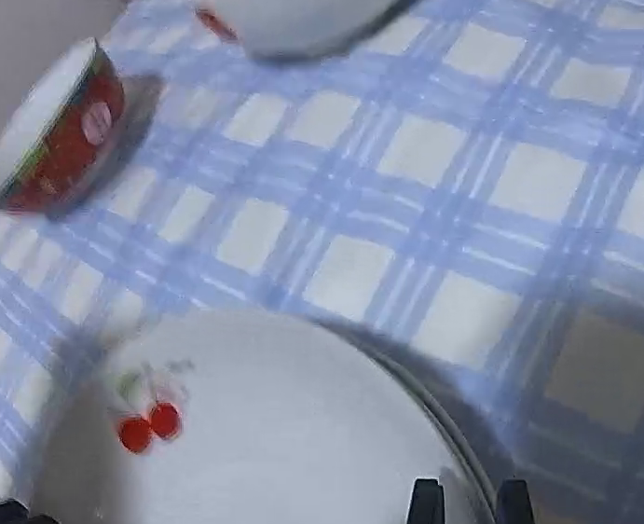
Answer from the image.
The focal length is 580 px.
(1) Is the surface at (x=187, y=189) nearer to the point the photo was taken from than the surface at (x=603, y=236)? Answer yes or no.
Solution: no
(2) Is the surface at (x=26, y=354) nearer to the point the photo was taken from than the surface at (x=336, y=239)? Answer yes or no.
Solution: no
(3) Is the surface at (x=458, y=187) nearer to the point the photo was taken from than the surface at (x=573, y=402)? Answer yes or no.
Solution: no
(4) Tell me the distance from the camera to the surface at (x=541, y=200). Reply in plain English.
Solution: The estimated depth of the surface at (x=541, y=200) from the camera is 18.7cm.
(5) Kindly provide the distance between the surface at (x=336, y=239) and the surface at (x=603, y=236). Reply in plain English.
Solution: The direct distance between the surface at (x=336, y=239) and the surface at (x=603, y=236) works out to 9.7cm.
